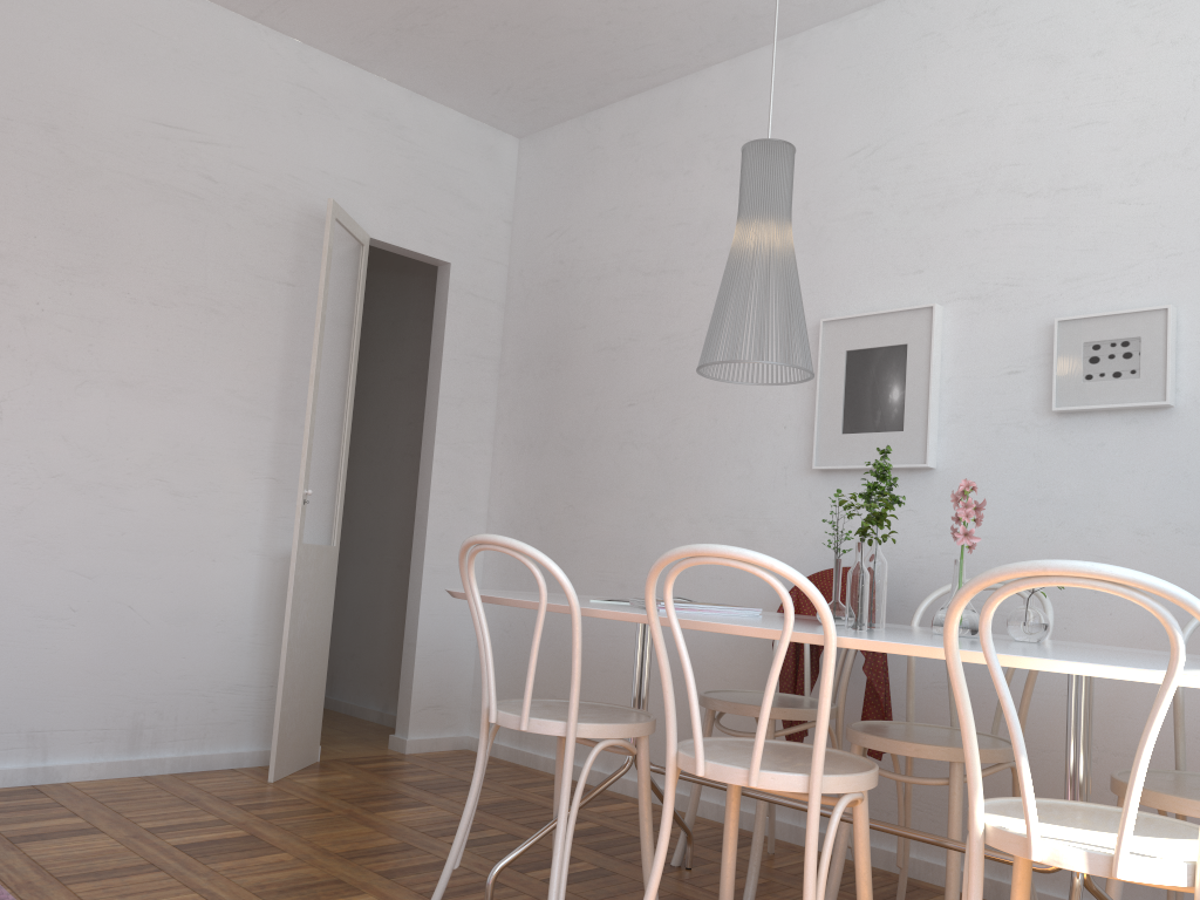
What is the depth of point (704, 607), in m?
2.55
